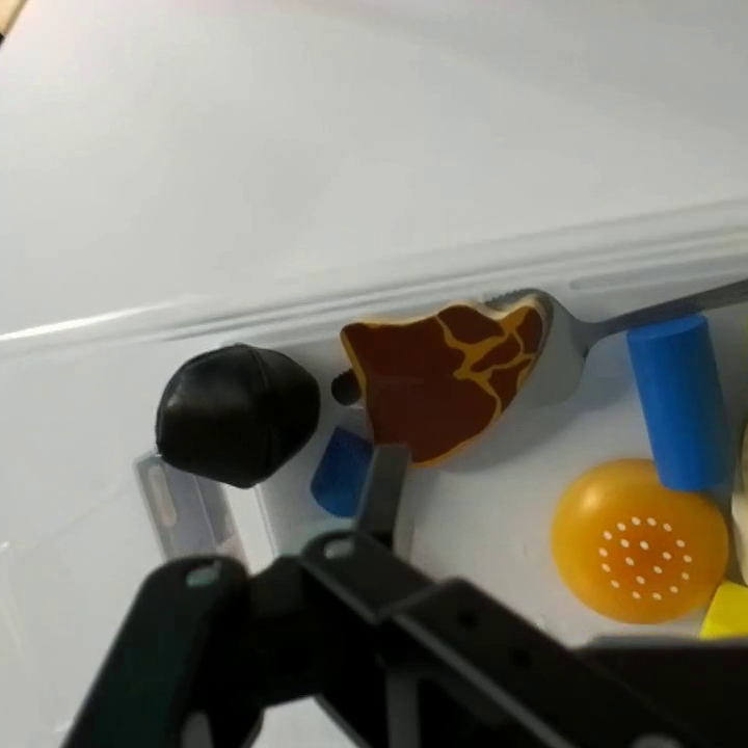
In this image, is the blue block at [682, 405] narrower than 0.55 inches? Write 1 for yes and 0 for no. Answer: 0
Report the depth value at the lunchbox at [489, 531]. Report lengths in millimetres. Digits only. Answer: 337
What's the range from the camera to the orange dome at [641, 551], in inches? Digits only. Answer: 11.2
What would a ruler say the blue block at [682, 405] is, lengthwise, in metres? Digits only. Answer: 0.064
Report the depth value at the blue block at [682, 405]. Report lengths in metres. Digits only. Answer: 0.275
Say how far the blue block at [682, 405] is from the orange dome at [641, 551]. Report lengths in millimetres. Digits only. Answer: 57
